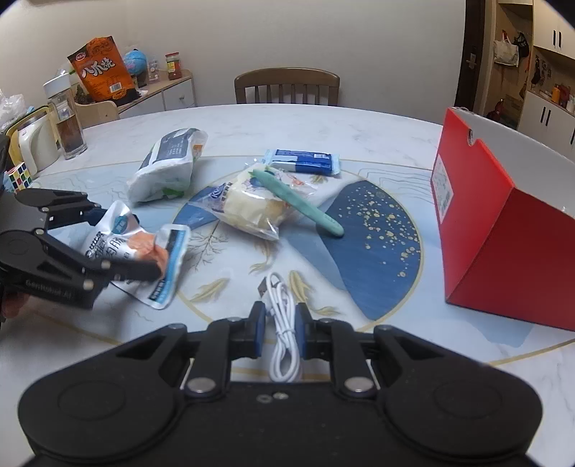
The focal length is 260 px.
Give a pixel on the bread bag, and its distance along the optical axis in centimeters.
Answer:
[252, 208], 21.1 centimeters

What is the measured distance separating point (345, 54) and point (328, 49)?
0.077m

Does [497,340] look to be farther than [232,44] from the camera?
No

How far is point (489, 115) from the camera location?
1935 mm

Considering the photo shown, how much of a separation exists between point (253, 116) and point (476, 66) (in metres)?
3.017

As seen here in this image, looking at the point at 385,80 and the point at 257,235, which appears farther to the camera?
the point at 385,80

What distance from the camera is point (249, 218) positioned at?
0.212m

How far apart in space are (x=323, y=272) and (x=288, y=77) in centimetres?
107.1

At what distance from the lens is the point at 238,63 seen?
3.298 feet

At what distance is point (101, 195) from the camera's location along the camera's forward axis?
1.018 feet

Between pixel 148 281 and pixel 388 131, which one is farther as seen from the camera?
pixel 388 131

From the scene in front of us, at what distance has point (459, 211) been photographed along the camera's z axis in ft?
0.626

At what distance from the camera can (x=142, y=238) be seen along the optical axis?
0.641ft

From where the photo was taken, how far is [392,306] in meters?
0.182

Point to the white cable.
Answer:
(282, 323)

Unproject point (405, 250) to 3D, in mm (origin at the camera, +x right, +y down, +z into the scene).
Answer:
(112, 4, 224)

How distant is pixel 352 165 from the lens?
0.339 meters

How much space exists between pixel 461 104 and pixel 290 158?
3063 mm

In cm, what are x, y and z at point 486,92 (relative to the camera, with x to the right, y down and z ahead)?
(218.3, -162.8, 185.7)

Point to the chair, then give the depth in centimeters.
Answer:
[287,77], 98.3 centimeters
